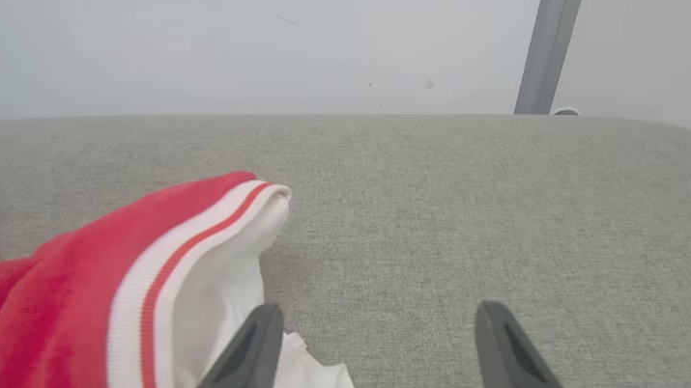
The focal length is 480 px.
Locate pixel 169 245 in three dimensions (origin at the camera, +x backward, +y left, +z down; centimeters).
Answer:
(-13.5, 4.9, 1.5)

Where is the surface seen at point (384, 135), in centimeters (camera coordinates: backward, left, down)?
(-34.3, -2.7, -4.1)

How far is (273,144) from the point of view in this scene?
1.075 feet

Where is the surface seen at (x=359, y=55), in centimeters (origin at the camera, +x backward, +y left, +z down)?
(-51.8, -1.6, -14.6)

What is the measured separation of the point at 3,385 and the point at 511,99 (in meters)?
0.55

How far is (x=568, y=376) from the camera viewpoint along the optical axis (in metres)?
0.18

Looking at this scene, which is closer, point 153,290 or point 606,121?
point 153,290

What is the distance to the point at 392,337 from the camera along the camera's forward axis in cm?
19.5

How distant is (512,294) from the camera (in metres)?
0.21

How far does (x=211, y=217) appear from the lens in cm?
14.5

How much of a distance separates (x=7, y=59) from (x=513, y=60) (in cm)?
52.6

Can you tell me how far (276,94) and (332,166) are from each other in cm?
26.0

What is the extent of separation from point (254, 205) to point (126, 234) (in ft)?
0.12

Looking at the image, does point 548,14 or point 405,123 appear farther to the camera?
point 548,14

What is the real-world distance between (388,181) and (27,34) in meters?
0.42

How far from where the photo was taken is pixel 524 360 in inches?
3.30

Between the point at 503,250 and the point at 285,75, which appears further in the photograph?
the point at 285,75

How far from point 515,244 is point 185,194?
167mm

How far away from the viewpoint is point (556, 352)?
0.623 feet

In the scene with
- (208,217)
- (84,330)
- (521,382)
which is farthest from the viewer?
(208,217)

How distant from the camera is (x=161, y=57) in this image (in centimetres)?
50.6

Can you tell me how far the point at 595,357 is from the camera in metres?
0.19

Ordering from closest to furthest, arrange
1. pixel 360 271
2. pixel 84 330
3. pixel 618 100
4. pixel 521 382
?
pixel 521 382
pixel 84 330
pixel 360 271
pixel 618 100
